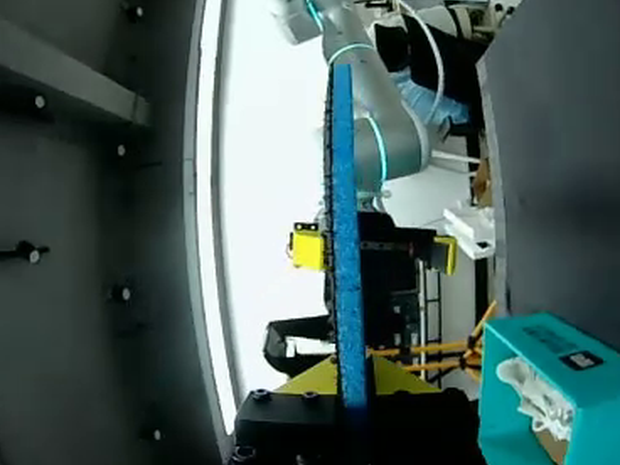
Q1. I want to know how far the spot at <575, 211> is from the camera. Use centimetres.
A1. 47.3cm

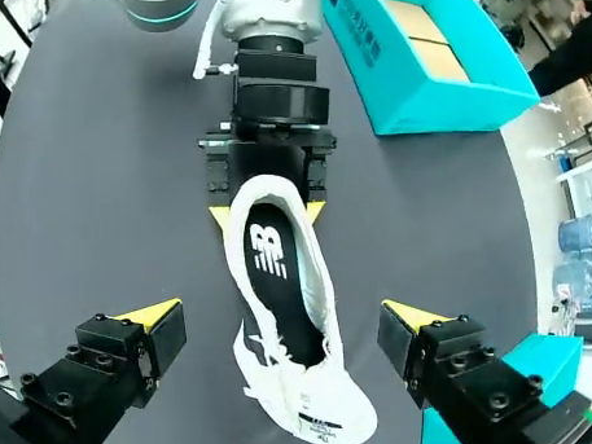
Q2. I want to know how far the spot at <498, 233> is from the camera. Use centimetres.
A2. 37.8cm

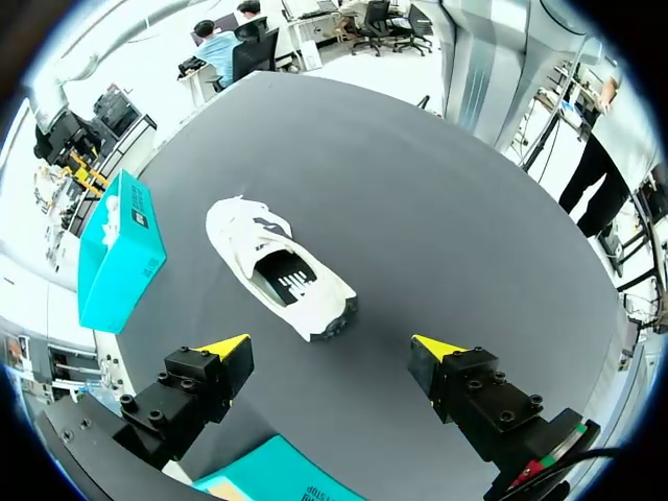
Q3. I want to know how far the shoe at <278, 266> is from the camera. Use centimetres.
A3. 29.3cm

